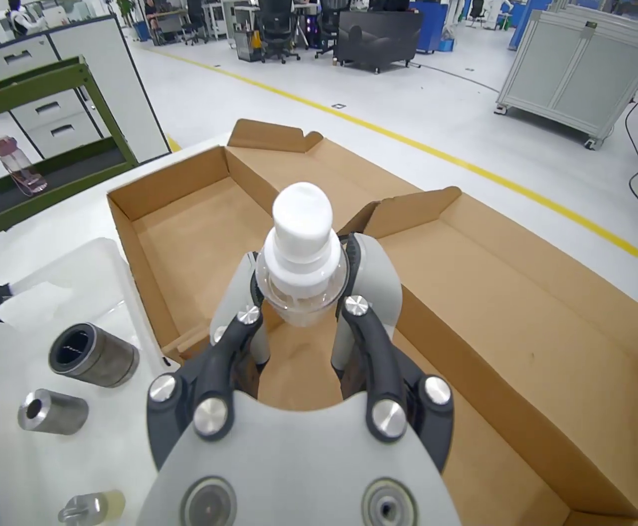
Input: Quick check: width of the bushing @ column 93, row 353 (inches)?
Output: 2.2 in.
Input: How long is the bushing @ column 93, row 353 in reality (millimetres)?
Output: 83 mm.
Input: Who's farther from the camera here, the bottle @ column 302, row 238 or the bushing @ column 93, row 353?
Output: The bushing.
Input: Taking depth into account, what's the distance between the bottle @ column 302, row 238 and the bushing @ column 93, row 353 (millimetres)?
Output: 269 mm.
